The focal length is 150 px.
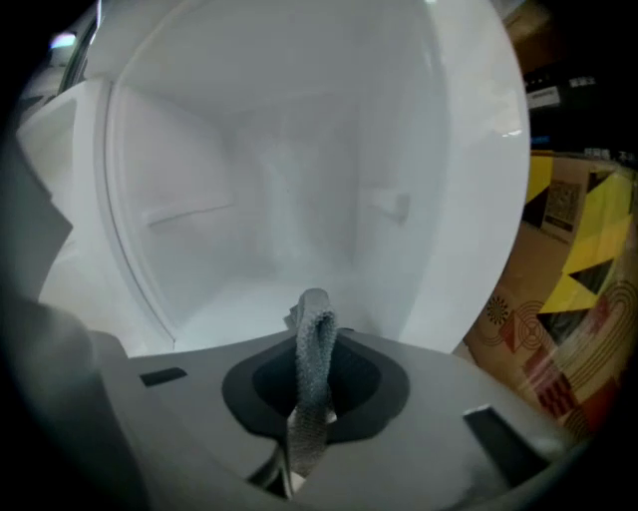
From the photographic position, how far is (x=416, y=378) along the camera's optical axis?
1.74 inches

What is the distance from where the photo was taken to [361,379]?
0.208ft

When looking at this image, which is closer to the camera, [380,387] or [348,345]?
[380,387]

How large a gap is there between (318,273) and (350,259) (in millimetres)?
52

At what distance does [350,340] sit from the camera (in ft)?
0.262

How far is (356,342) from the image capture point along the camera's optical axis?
3.03 inches

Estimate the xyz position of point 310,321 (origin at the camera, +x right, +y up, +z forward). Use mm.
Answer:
(-6, -38, 82)

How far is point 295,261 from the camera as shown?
222mm

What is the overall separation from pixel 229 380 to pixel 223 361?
0.044 ft

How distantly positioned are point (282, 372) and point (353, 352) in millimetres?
40

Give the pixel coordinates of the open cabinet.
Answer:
(279, 199)

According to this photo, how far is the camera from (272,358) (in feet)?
0.202

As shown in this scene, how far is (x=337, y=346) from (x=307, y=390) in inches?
1.55

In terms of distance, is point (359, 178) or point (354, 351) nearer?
point (354, 351)

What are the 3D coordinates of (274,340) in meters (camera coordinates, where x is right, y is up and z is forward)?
(-0.027, -0.049, 0.078)

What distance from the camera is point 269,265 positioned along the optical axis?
0.743 ft

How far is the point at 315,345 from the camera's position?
85mm
